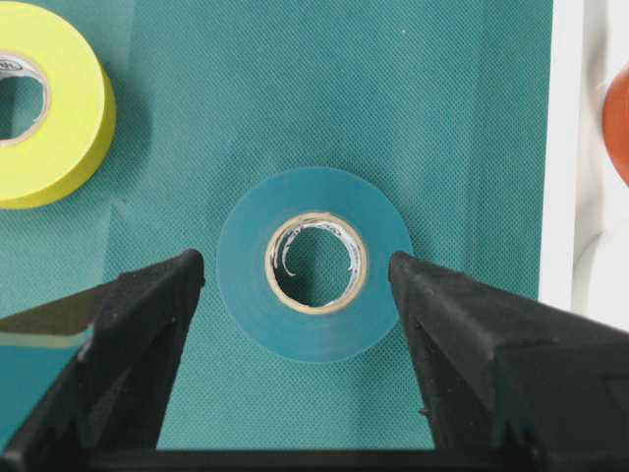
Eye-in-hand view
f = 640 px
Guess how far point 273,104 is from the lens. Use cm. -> Close to 25.4 cm.
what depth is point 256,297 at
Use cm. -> I'd say 22.7 cm.
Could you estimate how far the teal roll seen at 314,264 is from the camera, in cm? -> 24.6 cm.
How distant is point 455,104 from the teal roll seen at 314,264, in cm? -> Best guess: 8.7 cm.
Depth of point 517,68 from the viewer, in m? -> It's 0.264 m away.
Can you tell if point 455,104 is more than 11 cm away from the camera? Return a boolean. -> True
